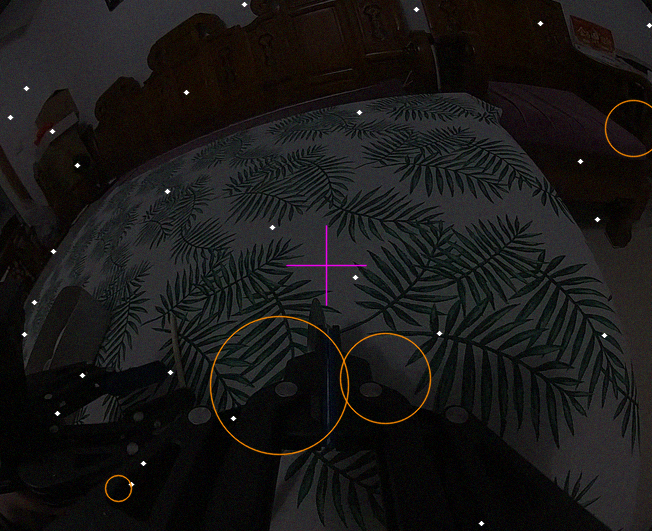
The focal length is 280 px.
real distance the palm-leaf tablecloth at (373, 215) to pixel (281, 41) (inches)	46.0
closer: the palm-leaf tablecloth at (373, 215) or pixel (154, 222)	palm-leaf tablecloth at (373, 215)
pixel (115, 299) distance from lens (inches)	11.4
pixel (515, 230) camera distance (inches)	7.4
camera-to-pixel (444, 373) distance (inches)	5.5
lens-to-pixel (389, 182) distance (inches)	10.8
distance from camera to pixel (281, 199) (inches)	12.2
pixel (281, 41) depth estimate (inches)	35.5
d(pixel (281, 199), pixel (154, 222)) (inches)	10.0
